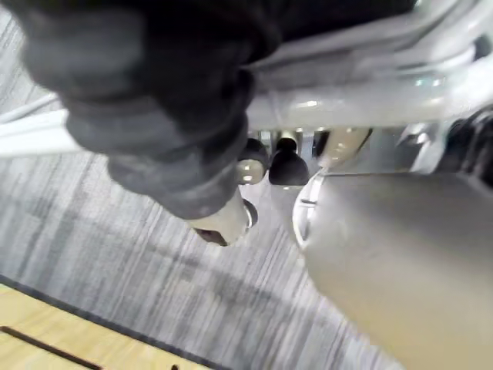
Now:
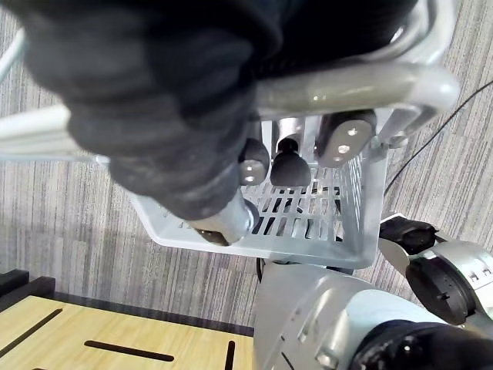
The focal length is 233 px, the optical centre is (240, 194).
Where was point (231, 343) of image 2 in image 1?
[174, 367]
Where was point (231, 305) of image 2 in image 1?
[184, 326]
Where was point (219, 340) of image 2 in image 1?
[162, 361]
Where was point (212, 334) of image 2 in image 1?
[154, 353]
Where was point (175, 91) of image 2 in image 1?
on the gripper
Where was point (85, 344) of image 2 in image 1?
[0, 328]
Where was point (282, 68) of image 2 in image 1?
moved
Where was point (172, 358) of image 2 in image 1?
[99, 368]
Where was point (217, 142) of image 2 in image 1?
on the gripper
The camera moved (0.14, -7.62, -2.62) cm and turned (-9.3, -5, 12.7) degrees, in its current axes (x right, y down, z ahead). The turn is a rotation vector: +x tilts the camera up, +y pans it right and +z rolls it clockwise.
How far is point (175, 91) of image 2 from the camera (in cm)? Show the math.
Match in image 1: it moves with the camera, so can't triangulate
Depth by eye: about 4.9 cm
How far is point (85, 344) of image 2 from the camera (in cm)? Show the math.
Match in image 1: (0, 328)
Lens distortion: too large to triangulate
Depth by eye: about 54.0 cm
